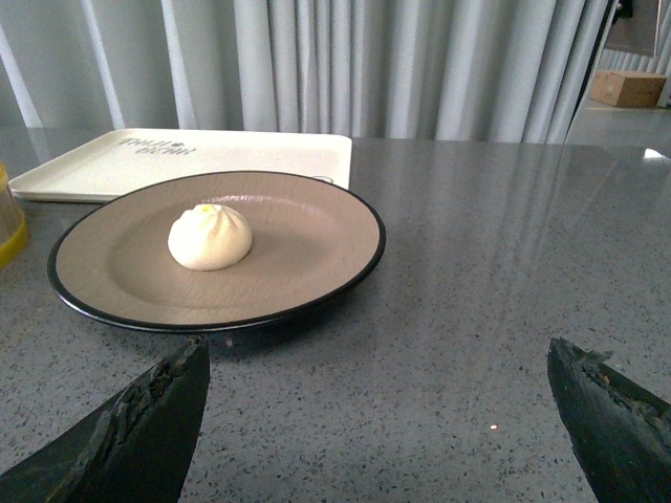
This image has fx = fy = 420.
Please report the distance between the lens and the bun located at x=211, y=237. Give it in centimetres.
29.0 centimetres
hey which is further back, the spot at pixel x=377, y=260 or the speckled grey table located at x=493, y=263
the speckled grey table located at x=493, y=263
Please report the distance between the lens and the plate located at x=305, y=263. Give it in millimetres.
312 millimetres
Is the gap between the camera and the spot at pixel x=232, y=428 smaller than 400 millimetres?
yes
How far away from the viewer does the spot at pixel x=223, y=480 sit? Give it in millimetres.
192 millimetres
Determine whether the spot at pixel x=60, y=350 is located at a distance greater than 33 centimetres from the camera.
no
